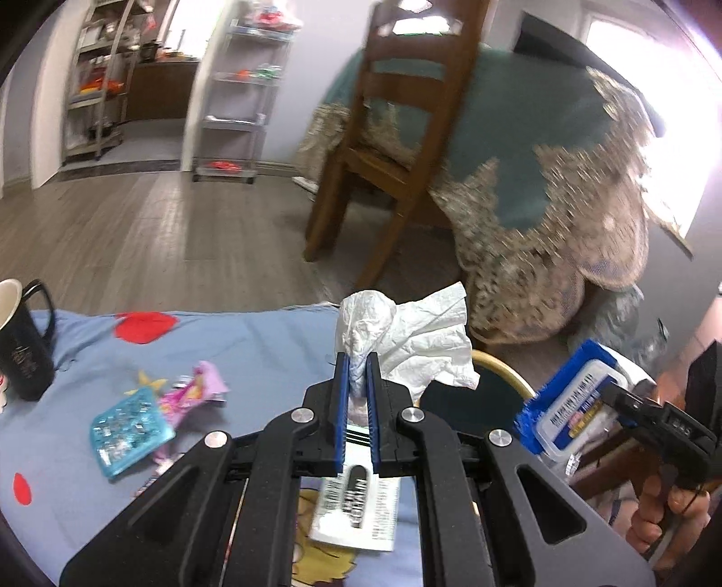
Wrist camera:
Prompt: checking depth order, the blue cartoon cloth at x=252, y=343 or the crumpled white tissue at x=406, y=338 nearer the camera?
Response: the crumpled white tissue

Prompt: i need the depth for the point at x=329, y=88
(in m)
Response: 0.708 m

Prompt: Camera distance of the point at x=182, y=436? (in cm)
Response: 20.4 cm

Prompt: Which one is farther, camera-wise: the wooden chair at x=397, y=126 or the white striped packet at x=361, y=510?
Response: the wooden chair

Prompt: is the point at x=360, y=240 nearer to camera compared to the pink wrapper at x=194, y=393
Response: no

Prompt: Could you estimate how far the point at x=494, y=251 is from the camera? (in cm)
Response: 38.5 cm

